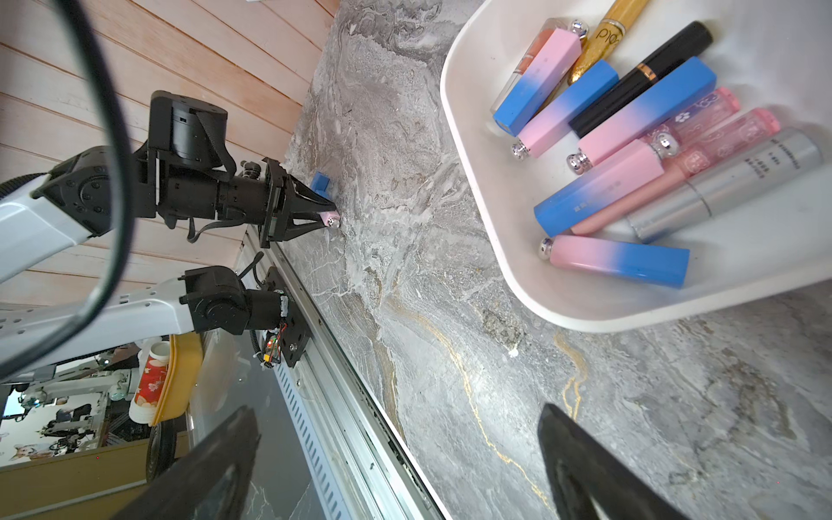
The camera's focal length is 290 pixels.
left/right distance from the fingertips to the gold tube at (602, 40)
Right by 15 cm
left/right distance from the fingertips to the black tube at (643, 76)
Right by 16 cm
left/right distance from the fingertips to the silver tube at (729, 184)
Right by 17 cm
Estimate how far from the lens the silver tube at (729, 184) is.
16 cm
What is the depth gap between the gripper fingertips and the gold tube at (602, 40), along the approach direction only?
20 cm
In the wrist camera image, does the gripper need to move up or down to point straight at the gold tube at (602, 40)?
Up
How much approach distance remains between the fingertips and the black tube at (643, 76)?
16 cm
